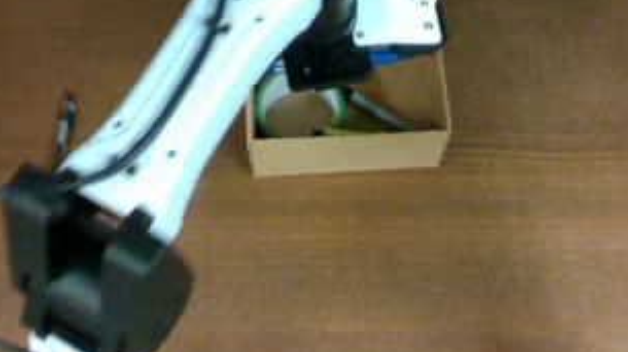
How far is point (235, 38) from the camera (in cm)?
52.2
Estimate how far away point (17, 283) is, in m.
0.549
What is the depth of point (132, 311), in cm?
50.2
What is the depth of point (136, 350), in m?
0.528
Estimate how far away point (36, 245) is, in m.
0.510
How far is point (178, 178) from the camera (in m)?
0.501
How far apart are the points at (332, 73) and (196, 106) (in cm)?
21.7
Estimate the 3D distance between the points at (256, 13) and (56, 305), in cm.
20.5
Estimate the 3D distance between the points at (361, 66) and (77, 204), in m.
0.250
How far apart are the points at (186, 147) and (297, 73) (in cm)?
22.3
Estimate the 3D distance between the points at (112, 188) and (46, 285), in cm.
8.3
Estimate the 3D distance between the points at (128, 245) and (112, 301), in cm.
4.5
